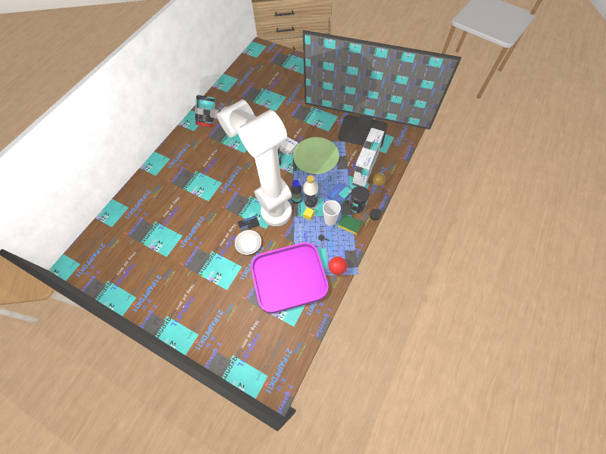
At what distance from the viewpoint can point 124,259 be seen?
142.0cm

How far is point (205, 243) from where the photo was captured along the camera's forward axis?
1.44 m

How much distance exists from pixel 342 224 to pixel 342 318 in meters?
0.73

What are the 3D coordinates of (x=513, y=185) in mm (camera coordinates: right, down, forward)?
(1418, -283, 2292)

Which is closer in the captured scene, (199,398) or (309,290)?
(309,290)

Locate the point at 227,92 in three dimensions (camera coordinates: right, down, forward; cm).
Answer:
(-40.4, -72.1, 182.9)

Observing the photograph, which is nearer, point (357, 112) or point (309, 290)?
point (309, 290)

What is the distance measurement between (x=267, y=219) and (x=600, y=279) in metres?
1.99

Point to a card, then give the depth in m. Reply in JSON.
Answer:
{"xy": [248, 223], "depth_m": 1.478}

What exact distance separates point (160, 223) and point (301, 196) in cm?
62.7

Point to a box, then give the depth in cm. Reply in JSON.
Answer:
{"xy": [367, 157], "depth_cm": 140.8}

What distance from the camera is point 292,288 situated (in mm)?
1343

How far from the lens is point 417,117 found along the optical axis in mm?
1500

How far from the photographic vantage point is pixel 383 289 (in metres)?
2.00

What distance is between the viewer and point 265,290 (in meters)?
1.34

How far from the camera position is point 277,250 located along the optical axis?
1388 millimetres

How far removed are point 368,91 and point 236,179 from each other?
69.9cm

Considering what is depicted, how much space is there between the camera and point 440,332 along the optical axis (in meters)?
1.89

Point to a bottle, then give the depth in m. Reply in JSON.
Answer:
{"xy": [296, 192], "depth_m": 1.432}
